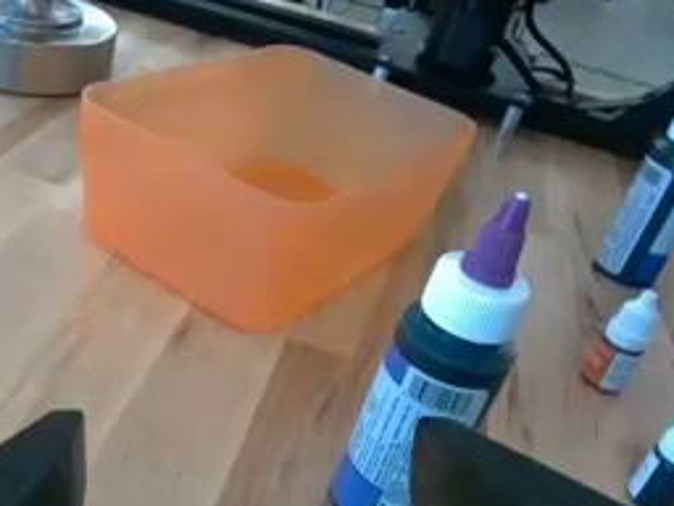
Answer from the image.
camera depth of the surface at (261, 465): 299 millimeters.
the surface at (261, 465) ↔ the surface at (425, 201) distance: 204 millimeters.
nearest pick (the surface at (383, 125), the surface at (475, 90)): The surface at (383, 125).
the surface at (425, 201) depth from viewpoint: 461 millimeters.
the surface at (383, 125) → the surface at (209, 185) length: 163 millimeters.
